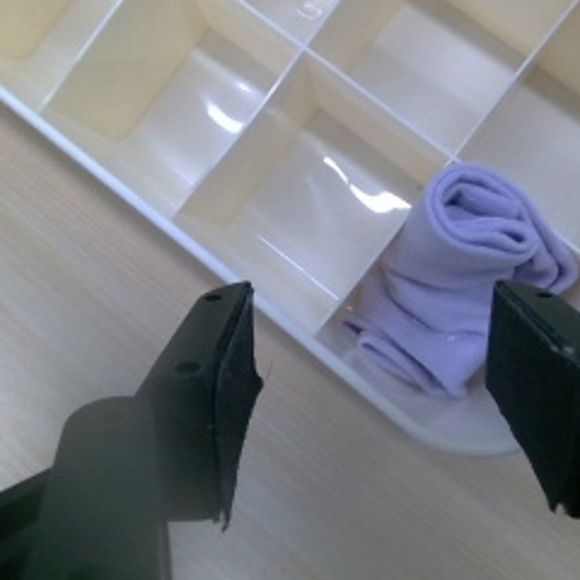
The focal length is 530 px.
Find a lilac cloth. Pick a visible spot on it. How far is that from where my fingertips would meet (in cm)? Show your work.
Where the fingertips would meet: pixel (367, 320), depth ≈ 11.2 cm
Lilac cloth: pixel (474, 240), depth ≈ 13.6 cm
Ahead = object depth − fingertip depth = 13.6 − 11.2 = 2.4 cm
Right of the fingertips ≈ 3.0 cm
Down from the fingertips ≈ -1.9 cm
Straight-line distance = √(ahead² + right² + down²) = √(2.4² + 3.0² + (-1.9)²) = 4.3 cm
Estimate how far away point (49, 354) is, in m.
0.217
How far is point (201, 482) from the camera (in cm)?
7.3
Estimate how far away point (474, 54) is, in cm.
20.1
